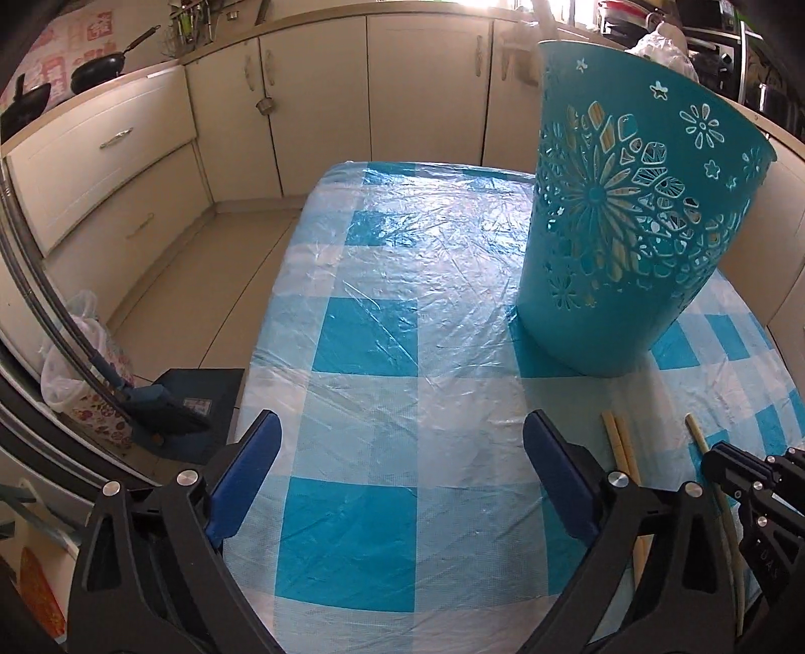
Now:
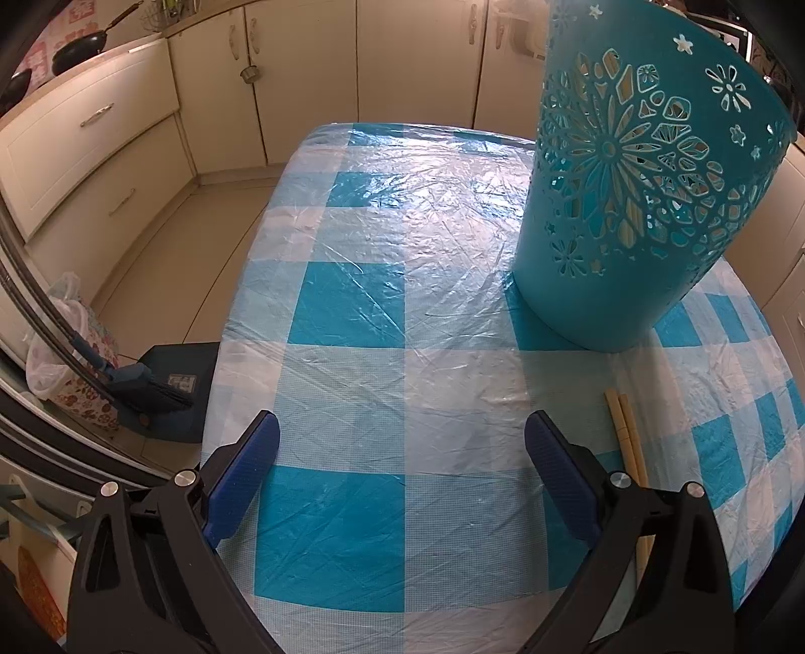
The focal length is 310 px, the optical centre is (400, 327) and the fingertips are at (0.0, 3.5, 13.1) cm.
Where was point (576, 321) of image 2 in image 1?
[573, 349]
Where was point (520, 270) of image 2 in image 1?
[523, 304]
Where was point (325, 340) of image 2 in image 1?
[346, 369]
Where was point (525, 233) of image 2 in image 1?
[527, 270]
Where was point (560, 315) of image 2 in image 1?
[560, 345]
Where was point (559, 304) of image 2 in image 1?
[558, 335]
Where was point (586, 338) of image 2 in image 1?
[584, 365]
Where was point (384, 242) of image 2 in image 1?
[399, 280]
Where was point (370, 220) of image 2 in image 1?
[386, 258]
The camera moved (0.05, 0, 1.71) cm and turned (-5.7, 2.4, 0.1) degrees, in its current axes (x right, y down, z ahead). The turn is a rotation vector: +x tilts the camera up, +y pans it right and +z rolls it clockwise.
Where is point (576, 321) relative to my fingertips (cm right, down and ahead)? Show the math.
In image 1: (573, 349)
Lens distortion: significant, but it mostly cancels in the depth
With the camera's turn undone = (573, 349) rotated by (5.7, -2.4, -0.1) degrees = (556, 318)
Parallax in x = 556 - 576 = -20 px
Pixels from centre = 556 - 400 = 156 px
Depth = (focal length * move right - pixels from centre * move ahead) / parallax = (310 * 0.05 - 156 * 1.71) / (-20) = (15.5 - 266.76) / (-20) = -251.26 / (-20) = 12.6 cm
Right of the camera ≈ 8.1 cm
Down from the camera ≈ -0.3 cm
From the fingertips = (right, down, depth) - fingertips = (8.1, -0.3, 12.6) - (0.0, 3.5, 13.1) = (8.1, -3.8, -0.5) cm
Between the fingers? no
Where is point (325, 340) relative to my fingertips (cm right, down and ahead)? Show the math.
In image 1: (346, 369)
Lens distortion: small
With the camera's turn undone = (346, 369) rotated by (5.7, -2.4, -0.1) degrees = (333, 338)
Parallax in x = 333 - 325 = 8 px, too small to triangulate
Depth by eye ≈ 14.1 cm
Right of the camera = (x - centre x) * depth / focal length = (325 - 400) * 14.1 / 310 = -3.4 cm
Down from the camera = (y - centre y) * depth / focal length = (340 - 327) * 14.1 / 310 = 0.6 cm
From the fingertips = (right, down, depth) - fingertips = (-3.4, 0.6, 14.1) - (0.0, 3.5, 13.1) = (-3.4, -2.9, 1.0) cm
Between the fingers? no
